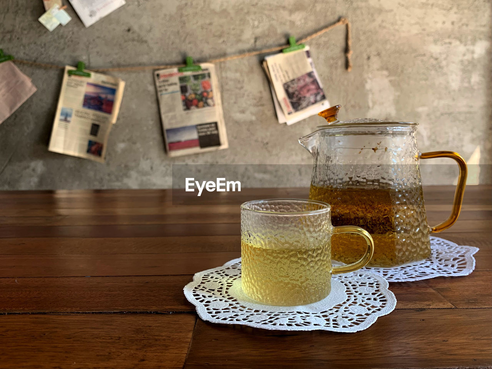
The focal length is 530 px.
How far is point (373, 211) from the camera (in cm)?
47.9
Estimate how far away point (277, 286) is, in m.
0.405
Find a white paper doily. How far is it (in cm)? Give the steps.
Position in the image: (321, 315)
Endpoints: (186, 298), (393, 306)
Size in pixels = sqrt((393 - 186)^2 + (306 - 298)^2) = 207 px
Real size ≈ 15.9 cm
Depth = focal length * real size / size in pixels = 530 * 15.9 / 207 = 40.7 cm
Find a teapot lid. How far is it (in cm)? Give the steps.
Position in the image: (337, 123)
Endpoints: (318, 114), (416, 125)
Size in pixels = sqrt((416 - 318)^2 + (125 - 114)^2) = 99 px
Real size ≈ 9.6 cm
Depth = focal length * real size / size in pixels = 530 * 9.6 / 99 = 51.4 cm
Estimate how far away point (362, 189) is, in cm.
48.4
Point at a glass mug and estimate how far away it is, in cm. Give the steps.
Position in the image: (291, 251)
Endpoints: (241, 250), (372, 252)
Size in pixels = sqrt((372 - 241)^2 + (252 - 250)^2) = 131 px
Real size ≈ 10.2 cm
Depth = focal length * real size / size in pixels = 530 * 10.2 / 131 = 41.3 cm
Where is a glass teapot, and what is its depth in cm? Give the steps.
Position in the image: (376, 186)
Endpoints: (326, 111), (421, 258)
Size in pixels = sqrt((421 - 326)^2 + (258 - 111)^2) = 175 px
Real size ≈ 16.4 cm
Depth = focal length * real size / size in pixels = 530 * 16.4 / 175 = 49.7 cm
